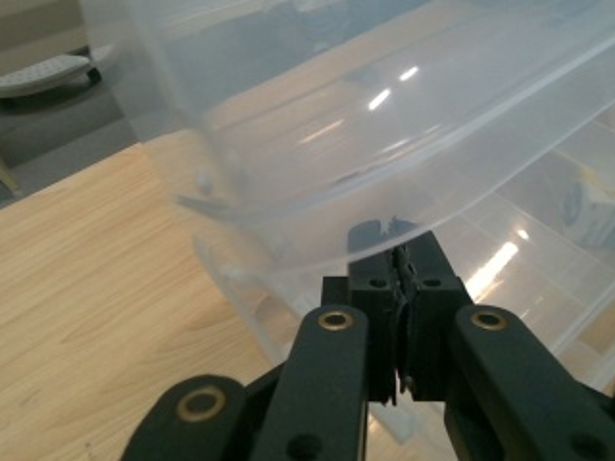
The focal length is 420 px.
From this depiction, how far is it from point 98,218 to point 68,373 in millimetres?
146

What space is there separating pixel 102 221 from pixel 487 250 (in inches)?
12.91

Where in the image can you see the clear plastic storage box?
[608, 250]

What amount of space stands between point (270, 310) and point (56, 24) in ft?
4.267

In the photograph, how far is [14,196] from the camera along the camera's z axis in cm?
136.3

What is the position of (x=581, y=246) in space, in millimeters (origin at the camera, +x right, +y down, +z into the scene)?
(212, 13, 304)

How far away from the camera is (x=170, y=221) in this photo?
0.374 m

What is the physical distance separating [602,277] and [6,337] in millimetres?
435

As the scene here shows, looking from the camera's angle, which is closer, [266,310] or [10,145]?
[266,310]

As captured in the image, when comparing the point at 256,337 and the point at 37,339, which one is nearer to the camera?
the point at 256,337

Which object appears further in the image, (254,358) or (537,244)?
(537,244)

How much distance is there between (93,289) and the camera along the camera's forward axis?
1.101 ft

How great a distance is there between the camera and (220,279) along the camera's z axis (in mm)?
319

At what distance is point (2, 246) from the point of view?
378 millimetres

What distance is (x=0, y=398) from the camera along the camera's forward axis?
28.7 cm

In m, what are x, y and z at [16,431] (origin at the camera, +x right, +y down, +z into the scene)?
(-0.178, 0.124, 0.271)

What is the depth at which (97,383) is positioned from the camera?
0.933 ft

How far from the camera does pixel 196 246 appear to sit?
34.0 centimetres
